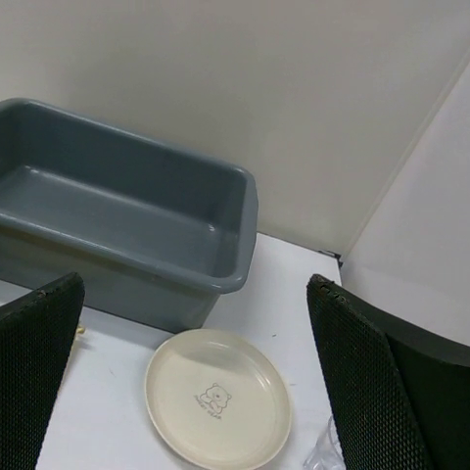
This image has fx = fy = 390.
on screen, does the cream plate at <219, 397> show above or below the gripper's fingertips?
below
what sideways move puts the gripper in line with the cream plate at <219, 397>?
1.9 cm to the right
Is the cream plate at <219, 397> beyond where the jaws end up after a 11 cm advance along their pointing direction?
no
